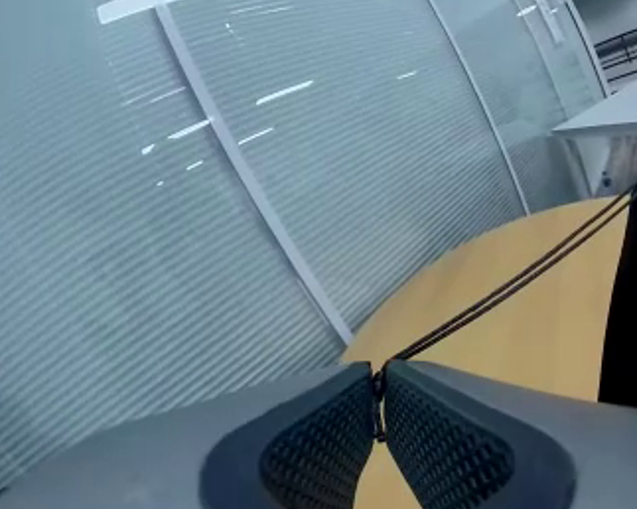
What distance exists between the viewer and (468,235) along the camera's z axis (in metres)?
1.066

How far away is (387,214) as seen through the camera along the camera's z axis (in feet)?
2.991

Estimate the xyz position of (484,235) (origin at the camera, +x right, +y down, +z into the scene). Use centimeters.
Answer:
(53.5, -5.2, 87.2)

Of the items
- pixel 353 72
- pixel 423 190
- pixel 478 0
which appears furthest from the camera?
pixel 478 0

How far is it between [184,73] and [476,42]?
4.423 ft

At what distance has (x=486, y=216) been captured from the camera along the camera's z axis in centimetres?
111.6

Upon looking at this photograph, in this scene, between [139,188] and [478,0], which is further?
[478,0]

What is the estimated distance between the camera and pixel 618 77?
2255 millimetres

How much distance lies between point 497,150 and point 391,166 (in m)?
0.660

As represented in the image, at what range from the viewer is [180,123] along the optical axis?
0.671 metres

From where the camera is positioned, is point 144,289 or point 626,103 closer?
point 144,289

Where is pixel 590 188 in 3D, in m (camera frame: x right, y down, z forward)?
(2.069, -0.458, 1.676)

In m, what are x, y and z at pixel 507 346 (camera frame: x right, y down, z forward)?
(0.334, 0.176, 0.467)

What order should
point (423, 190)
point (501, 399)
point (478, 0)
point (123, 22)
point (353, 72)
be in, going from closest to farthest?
1. point (501, 399)
2. point (123, 22)
3. point (353, 72)
4. point (423, 190)
5. point (478, 0)

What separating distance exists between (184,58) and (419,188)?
0.817 meters

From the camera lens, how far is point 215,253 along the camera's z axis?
0.720 m

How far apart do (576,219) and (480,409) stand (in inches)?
33.39

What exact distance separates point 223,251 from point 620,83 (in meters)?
4.892

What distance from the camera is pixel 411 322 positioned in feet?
2.360

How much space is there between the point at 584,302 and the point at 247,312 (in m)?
0.735

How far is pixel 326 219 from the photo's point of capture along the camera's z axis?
32.75 inches

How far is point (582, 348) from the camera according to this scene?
0.352 meters

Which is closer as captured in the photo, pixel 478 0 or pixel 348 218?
pixel 348 218
